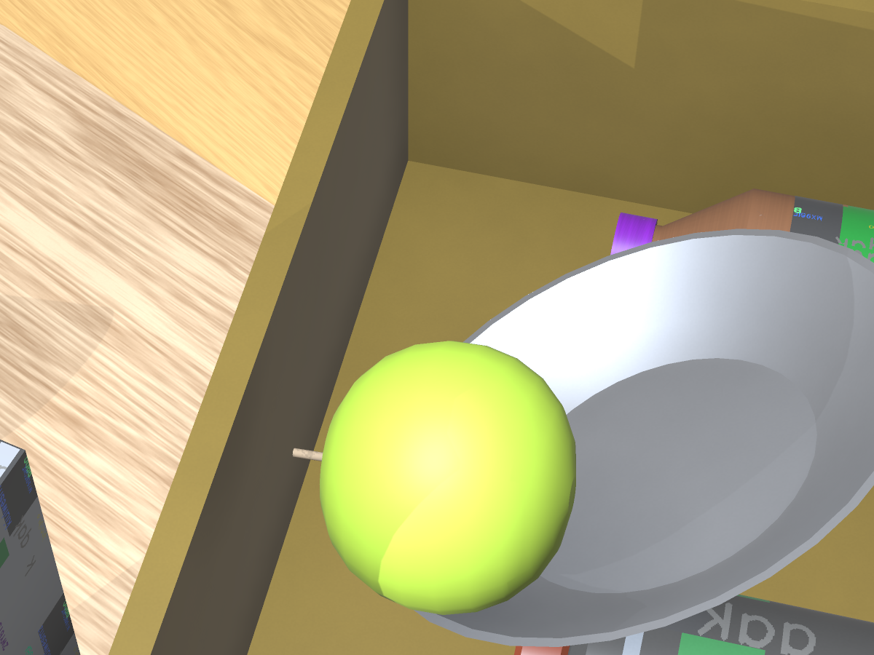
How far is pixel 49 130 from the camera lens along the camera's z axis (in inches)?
31.83

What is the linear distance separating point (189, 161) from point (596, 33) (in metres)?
0.175

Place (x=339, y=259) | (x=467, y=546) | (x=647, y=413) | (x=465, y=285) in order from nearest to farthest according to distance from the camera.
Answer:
1. (x=467, y=546)
2. (x=647, y=413)
3. (x=339, y=259)
4. (x=465, y=285)

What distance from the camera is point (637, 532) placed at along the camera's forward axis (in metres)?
0.596

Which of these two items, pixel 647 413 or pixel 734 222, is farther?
pixel 734 222

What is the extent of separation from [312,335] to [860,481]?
203 mm

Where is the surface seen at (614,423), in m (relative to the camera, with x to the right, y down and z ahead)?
(0.055, 0.030, 0.639)

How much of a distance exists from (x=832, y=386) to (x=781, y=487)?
38 mm

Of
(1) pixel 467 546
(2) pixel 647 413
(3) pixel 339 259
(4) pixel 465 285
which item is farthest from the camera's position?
(4) pixel 465 285

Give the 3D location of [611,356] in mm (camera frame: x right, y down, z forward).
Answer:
(55, 9, 659)

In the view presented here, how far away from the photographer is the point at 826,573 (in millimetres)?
690

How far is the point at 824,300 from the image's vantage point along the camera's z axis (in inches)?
24.46

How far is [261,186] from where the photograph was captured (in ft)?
2.602

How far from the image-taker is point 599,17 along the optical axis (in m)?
0.714

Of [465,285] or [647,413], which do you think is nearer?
[647,413]

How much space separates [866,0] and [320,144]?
19.0 cm

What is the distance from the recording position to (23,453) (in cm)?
48.3

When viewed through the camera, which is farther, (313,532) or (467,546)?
(313,532)

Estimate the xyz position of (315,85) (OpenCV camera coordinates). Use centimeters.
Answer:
(-4.8, -9.6, 82.5)

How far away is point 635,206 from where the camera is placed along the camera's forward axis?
785 mm

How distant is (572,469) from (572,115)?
0.227m

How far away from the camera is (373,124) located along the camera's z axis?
2.325 feet

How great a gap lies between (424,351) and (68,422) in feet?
0.694
